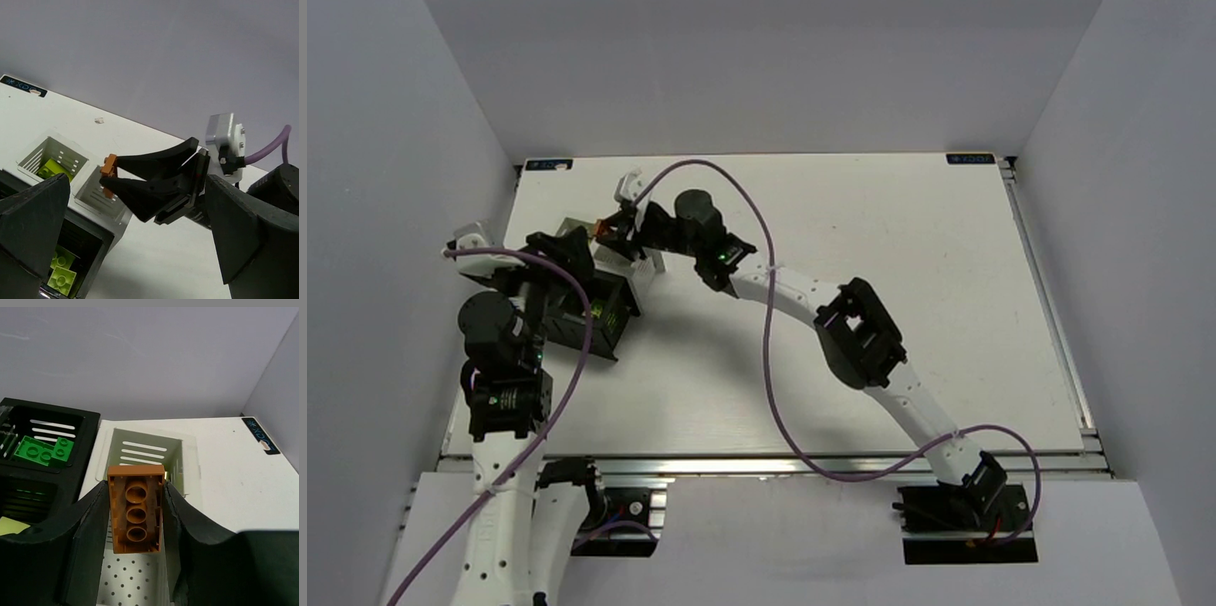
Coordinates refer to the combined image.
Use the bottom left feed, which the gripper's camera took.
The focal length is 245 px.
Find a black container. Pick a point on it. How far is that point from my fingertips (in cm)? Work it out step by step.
Where the fingertips would meet: pixel (136, 487), depth ≈ 14.9 cm
Black container: pixel (40, 408), depth ≈ 26.3 cm
Ahead = object depth − fingertip depth = 26.3 − 14.9 = 11.4 cm
Right of the fingertips ≈ -10.8 cm
Down from the fingertips ≈ -7.3 cm
Straight-line distance = √(ahead² + right² + down²) = √(11.4² + (-10.8)² + (-7.3)²) = 17.3 cm
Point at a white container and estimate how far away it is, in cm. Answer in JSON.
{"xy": [191, 462], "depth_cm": 24.9}
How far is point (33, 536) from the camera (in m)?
0.068
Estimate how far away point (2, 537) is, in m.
0.042
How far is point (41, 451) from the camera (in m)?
0.286
